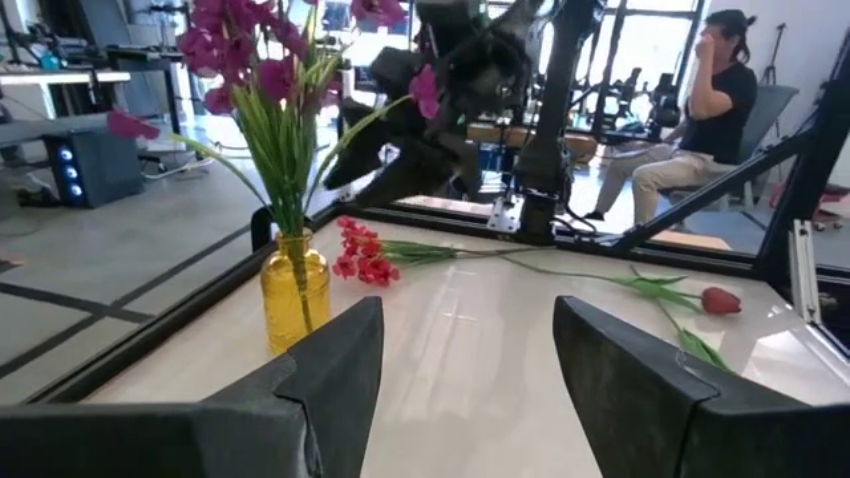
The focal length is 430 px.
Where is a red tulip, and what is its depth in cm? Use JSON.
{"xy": [721, 303], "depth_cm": 56.4}
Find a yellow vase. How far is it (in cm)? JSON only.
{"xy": [287, 300], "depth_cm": 39.7}
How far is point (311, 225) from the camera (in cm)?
70.7
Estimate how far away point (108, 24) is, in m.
2.951
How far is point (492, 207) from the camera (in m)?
0.850
